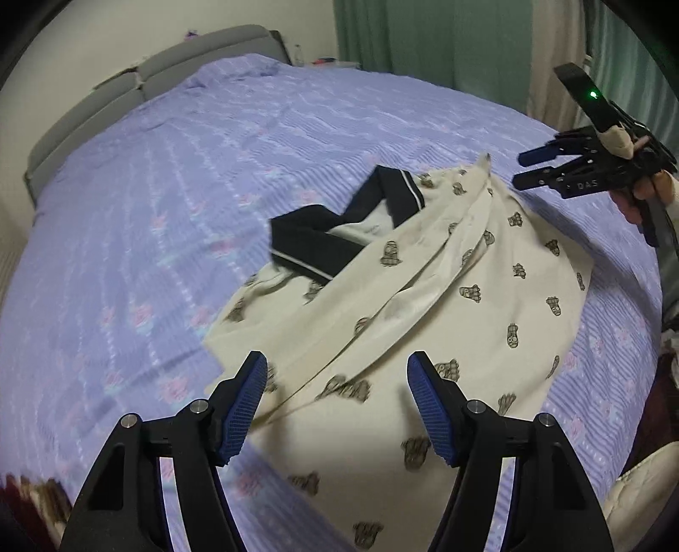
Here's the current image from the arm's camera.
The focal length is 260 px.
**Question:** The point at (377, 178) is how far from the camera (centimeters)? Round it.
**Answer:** about 26cm

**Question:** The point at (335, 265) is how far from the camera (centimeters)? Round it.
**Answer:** about 20cm

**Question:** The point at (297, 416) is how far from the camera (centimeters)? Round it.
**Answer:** about 15cm

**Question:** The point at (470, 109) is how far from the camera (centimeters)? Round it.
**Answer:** about 44cm

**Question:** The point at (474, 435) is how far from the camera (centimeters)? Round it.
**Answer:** about 6cm

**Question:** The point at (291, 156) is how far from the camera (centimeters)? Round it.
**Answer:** about 32cm

